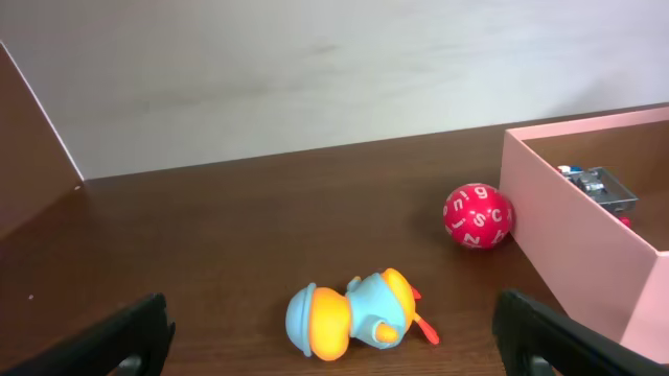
<question>Figure out the distance from the fingertips to the red numbered ball. Give it in inches. A rough figure will do.</question>
<answer>Around 10 inches, I'd say.</answer>
<question>Q: in the gripper frame, how should the end effector translate to align with the duck toy (inches)? A rough figure will do.</question>
<answer>1 inch to the right and 5 inches down to line up with the duck toy.</answer>
<question>Looking down the gripper's axis, how far ahead of the tips is the duck toy (inches)? A rough figure will do.</question>
<answer>Approximately 4 inches.</answer>
